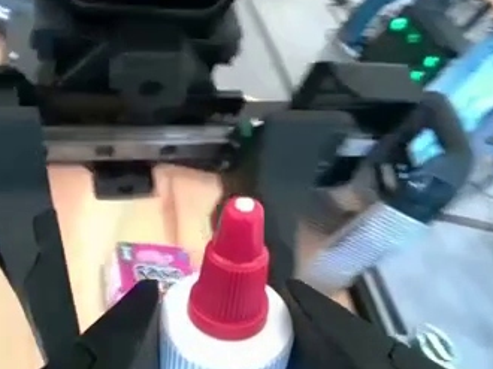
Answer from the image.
Input: I'm curious how wide the red pointed cap is.
Output: About 0.011 metres, judging by the image.
Input: Can you tell how far the pink packet is from the camera?
Output: Looks like 0.440 metres.
Input: Tell me the distance from the viewpoint to the red pointed cap.
Output: 0.083 metres or so.
